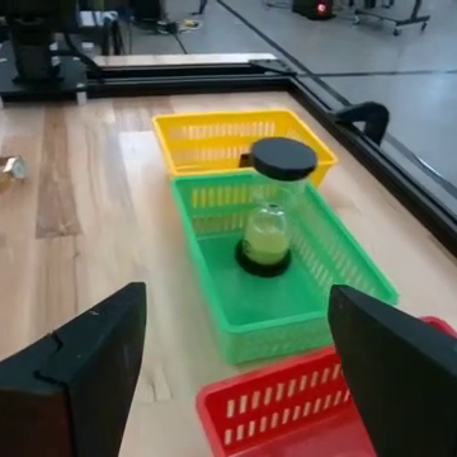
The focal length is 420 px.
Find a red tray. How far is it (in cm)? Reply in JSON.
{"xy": [277, 411], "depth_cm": 22.3}
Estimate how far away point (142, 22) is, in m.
3.662
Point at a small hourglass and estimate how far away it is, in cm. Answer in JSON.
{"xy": [284, 160], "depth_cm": 27.6}
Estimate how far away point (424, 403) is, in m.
0.068
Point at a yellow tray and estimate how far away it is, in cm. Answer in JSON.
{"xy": [206, 139], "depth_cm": 43.8}
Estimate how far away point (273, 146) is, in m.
0.288
